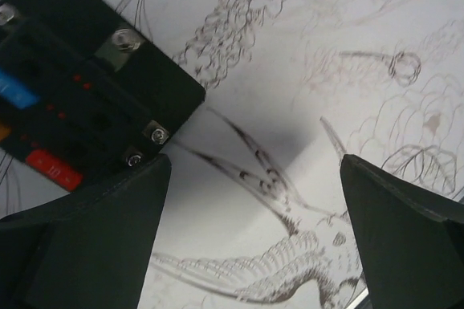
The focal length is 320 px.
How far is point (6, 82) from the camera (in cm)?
11.1
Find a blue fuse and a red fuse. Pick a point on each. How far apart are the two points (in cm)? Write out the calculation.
Blue fuse: at (14, 91), depth ≈ 11.2 cm
Red fuse: at (41, 160), depth ≈ 11.8 cm
Difference in the image plane ≈ 2.7 cm
Depth difference = 11.8 - 11.2 = 0.6 cm
Total distance = √(difference in the image plane² + depth difference²) = √(2.7² + 0.6²) = 2.8 cm
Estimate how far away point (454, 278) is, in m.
0.07
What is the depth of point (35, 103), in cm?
11.5
